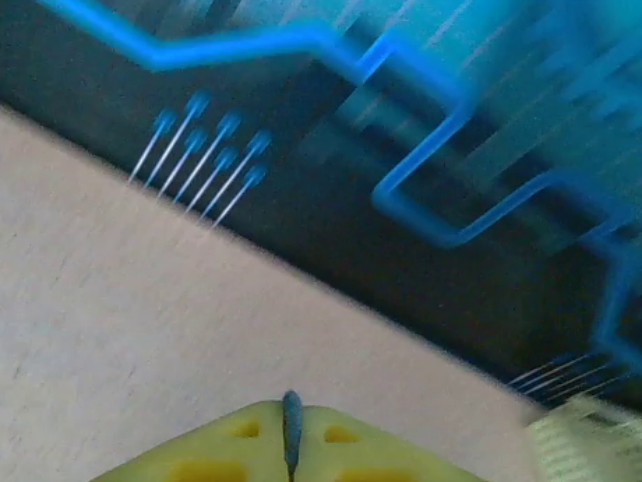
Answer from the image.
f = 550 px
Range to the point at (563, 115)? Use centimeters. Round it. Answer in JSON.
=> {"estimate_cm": 51}
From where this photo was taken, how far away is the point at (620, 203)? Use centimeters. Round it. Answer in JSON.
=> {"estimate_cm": 58}
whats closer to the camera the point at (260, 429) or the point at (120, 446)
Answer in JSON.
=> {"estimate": "point at (260, 429)"}
